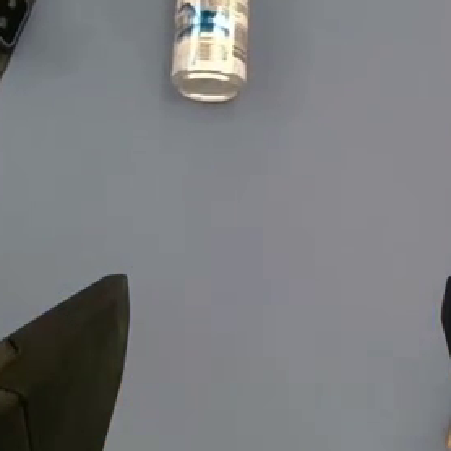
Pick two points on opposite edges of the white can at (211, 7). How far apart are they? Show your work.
True span ≈ 5.3 cm
Opposite edges: (176, 7), (247, 9)
Span in the image = √((247 - 176)² + (9 - 7)²) = 71 px
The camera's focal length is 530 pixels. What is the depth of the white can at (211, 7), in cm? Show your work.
Depth = focal length × true span / span in the image = 530 × 5.3 / 71 = 39.6 cm
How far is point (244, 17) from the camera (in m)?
0.398
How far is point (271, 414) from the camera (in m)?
0.389
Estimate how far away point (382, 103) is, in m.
0.433
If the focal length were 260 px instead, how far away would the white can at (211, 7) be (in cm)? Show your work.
Depth = focal length × true span / span in the image = 260 × 5.3 / 71 = 19.4 cm
